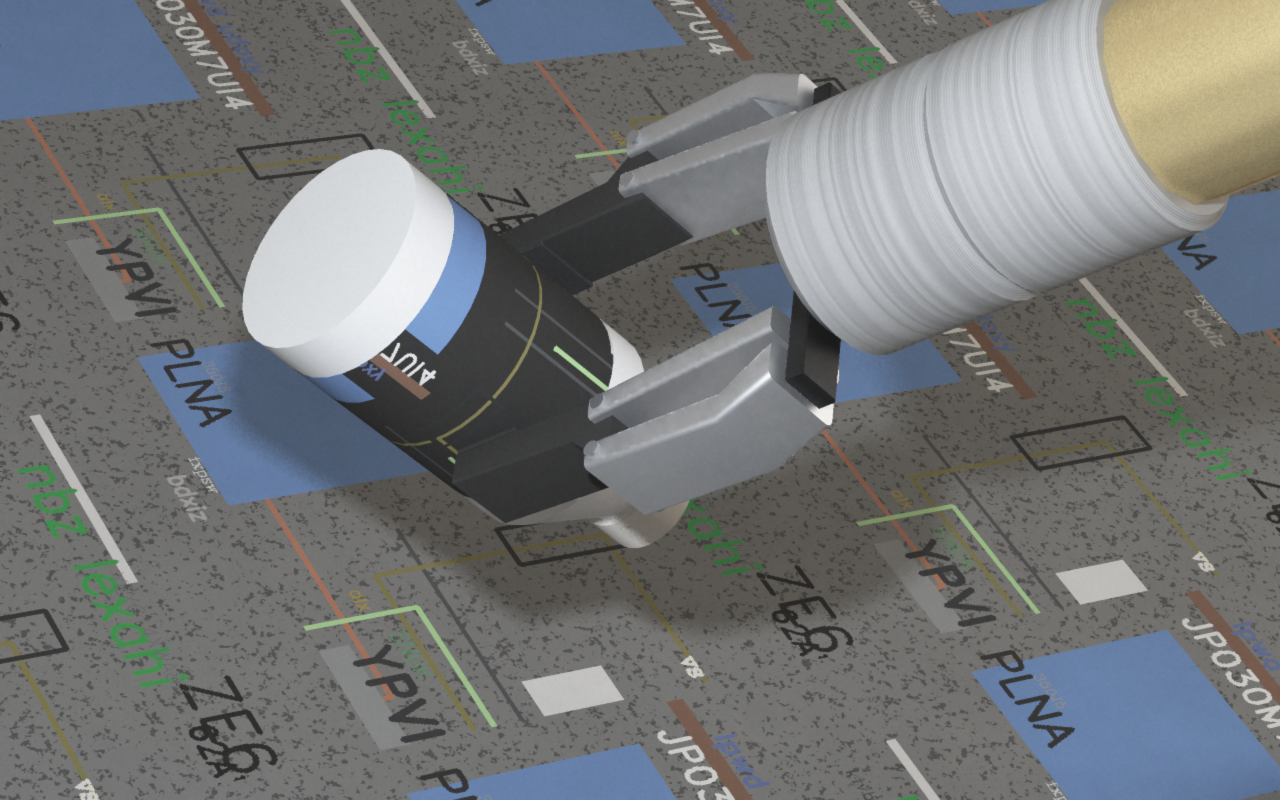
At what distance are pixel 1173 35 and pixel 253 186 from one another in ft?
2.010

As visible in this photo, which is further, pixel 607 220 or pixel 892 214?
pixel 607 220

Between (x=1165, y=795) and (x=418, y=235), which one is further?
(x=1165, y=795)

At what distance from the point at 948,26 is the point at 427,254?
0.697m

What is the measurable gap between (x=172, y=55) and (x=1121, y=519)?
409mm

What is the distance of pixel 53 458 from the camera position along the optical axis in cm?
132.2

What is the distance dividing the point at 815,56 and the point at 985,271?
0.679 metres

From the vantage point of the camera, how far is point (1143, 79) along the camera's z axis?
92.2cm

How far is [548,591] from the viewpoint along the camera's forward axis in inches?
52.33

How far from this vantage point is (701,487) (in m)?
1.002

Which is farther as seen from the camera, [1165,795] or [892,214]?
[1165,795]

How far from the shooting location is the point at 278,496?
133.4cm

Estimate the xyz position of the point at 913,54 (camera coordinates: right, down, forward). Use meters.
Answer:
(0.115, -0.146, 1.650)

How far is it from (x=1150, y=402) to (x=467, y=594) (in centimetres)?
31.6

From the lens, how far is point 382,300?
1008 millimetres

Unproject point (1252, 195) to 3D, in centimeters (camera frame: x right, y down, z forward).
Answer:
(25.5, -8.5, 162.7)

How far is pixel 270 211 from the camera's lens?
1.458 metres

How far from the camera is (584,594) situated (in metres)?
1.332

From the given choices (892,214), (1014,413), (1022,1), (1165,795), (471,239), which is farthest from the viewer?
(1022,1)

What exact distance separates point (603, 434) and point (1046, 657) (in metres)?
0.397

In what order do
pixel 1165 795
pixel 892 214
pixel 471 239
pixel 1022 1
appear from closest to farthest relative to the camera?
1. pixel 892 214
2. pixel 471 239
3. pixel 1165 795
4. pixel 1022 1

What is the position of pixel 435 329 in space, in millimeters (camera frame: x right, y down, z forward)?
(-53, -18, 1018)

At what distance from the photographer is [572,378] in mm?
1048
